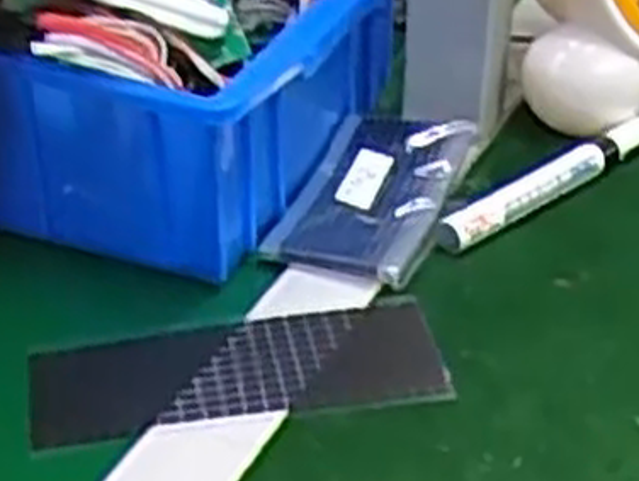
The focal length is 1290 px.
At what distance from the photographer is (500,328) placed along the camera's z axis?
1.648ft

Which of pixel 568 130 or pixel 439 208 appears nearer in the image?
pixel 439 208

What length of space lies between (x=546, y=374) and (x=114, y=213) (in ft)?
0.604

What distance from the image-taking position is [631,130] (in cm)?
61.3

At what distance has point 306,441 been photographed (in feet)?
1.460

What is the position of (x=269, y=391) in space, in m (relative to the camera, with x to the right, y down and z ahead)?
(-0.018, 0.054, 0.463)

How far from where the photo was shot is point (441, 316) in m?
0.504

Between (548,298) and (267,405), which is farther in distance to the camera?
(548,298)

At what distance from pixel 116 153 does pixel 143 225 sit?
0.033m

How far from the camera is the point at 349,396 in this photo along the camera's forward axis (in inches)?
18.27

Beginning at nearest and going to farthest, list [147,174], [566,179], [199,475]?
[199,475]
[147,174]
[566,179]

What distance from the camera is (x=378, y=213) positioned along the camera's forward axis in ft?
1.808

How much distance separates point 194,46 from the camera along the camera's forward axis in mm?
534

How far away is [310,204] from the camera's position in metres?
0.562

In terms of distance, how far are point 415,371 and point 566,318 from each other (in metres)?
0.076

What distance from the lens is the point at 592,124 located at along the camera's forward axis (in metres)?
0.615

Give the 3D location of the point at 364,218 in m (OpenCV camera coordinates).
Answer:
(0.019, -0.009, 0.548)

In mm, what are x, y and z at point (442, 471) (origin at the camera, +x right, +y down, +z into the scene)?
(41, 77, 427)

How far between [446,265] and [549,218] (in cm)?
5.8

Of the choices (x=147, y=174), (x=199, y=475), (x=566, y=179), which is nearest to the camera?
(x=199, y=475)

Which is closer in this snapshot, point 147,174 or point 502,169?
point 147,174

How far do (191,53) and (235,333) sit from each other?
0.387 ft

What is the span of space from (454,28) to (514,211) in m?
0.125
